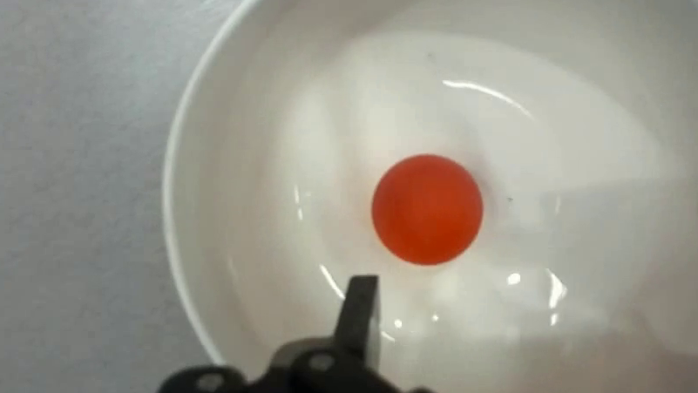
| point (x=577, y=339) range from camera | 9.3 in. |
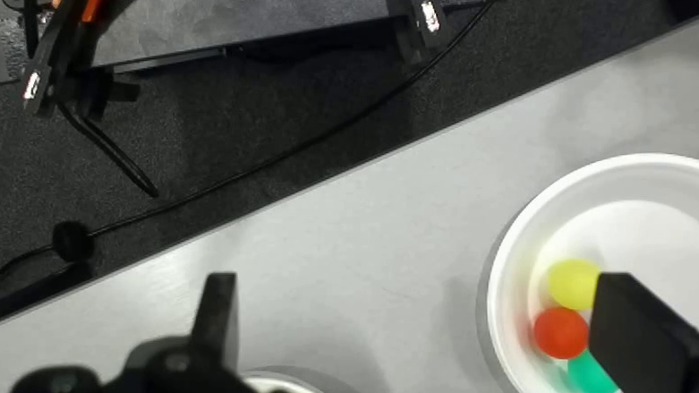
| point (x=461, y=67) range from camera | 50.5 in. |
